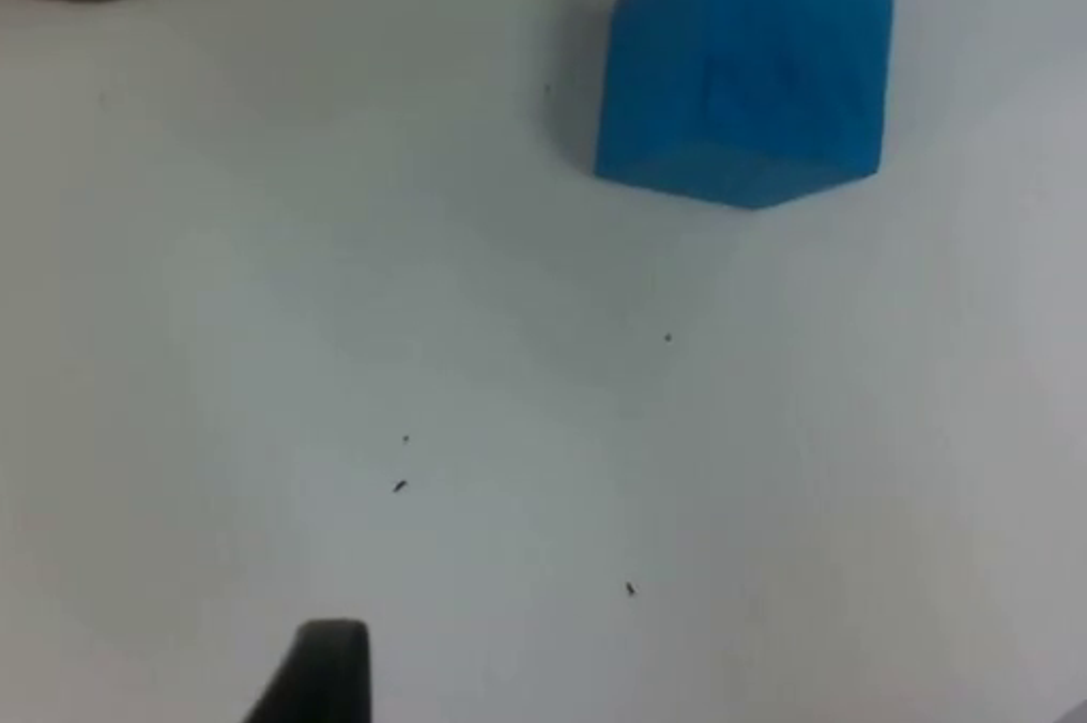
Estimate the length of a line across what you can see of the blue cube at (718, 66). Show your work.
Physical span ≈ 6.8 cm
Edge pixels: (608, 51), (883, 90)
Span in the image = √((883 − 608)² + (90 − 51)²) = 278 px
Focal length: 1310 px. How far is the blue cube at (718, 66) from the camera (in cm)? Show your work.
Depth = focal length × physical span / span in the image = 1310 × 6.8 / 278 = 32.0 cm
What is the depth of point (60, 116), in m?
0.297
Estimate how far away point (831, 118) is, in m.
0.301
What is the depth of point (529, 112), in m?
0.333
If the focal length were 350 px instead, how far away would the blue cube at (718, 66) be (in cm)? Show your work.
Depth = focal length × physical span / span in the image = 350 × 6.8 / 278 = 8.6 cm
